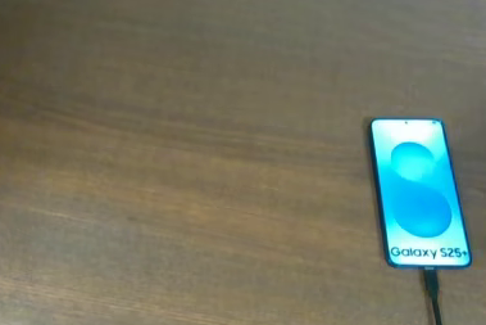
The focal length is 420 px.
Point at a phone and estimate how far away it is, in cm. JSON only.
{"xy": [417, 193], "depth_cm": 40.3}
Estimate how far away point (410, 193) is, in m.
0.40
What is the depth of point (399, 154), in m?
0.42
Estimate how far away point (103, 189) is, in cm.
41.7
